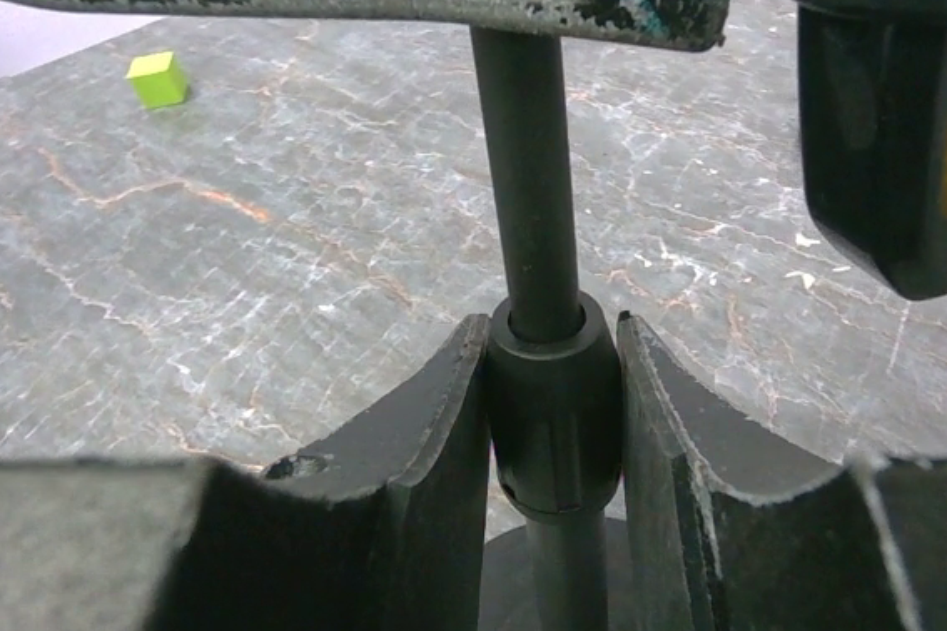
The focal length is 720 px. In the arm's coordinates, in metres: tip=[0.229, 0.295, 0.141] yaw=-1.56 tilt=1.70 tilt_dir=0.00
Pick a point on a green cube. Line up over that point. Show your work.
Green cube: at (157, 77)
Where the gripper would land: (586, 582)
Offset right in the picture ~ -0.266 m
Offset up in the picture ~ 0.310 m
Picture right, in the arm's axes = (cos(yaw), sin(yaw)) = (cos(-1.56), sin(-1.56)) = (0.011, -1.000)
Picture up, in the arm's axes = (-sin(yaw), cos(yaw)) = (1.000, 0.011)
Move = offset right * picture right + offset up * picture up = -0.266 * (0.011, -1.000) + 0.310 * (1.000, 0.011) = (0.307, 0.269) m
New position = tip + move = (0.229, 0.295) + (0.307, 0.269) = (0.536, 0.564) m
Distance to move = sqrt(0.307**2 + 0.269**2) = 0.408 m
Lined up to begin with (within 0.02 m)? 0.408 >= 0.02, so no
